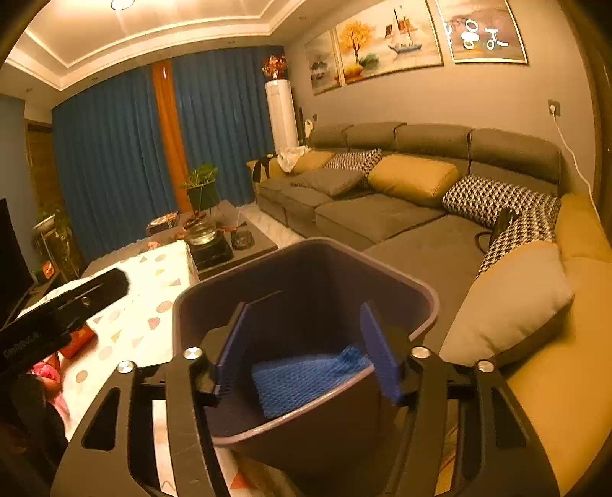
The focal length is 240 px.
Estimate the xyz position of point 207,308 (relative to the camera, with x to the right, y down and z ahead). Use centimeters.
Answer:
(-13.5, 8.1, 30.2)

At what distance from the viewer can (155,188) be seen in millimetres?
2633

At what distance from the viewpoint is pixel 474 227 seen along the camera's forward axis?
947 millimetres

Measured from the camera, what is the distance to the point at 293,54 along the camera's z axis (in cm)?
257.6

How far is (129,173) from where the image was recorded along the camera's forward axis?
238.7 cm

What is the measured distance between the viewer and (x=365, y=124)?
2.01 meters

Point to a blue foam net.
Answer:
(306,379)

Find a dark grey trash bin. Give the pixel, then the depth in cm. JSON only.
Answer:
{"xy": [421, 291], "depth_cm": 19.5}

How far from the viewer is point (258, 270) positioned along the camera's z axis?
33.1 cm

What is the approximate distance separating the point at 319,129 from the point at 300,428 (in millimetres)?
2966

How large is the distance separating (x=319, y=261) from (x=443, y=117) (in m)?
1.76

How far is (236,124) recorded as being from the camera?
288.6cm

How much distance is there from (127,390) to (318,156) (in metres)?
2.49

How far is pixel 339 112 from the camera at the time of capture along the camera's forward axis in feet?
7.80

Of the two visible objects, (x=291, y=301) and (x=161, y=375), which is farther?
(x=291, y=301)

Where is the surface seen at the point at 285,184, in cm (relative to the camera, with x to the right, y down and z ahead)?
(-17.5, -61.6, 216.7)

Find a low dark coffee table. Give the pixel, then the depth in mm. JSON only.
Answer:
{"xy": [260, 244], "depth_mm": 1086}

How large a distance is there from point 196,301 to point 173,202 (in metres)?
3.09

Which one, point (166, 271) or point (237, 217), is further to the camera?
point (237, 217)

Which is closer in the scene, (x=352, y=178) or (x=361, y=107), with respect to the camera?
(x=352, y=178)

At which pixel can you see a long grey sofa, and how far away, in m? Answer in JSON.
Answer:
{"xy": [383, 218], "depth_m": 1.207}
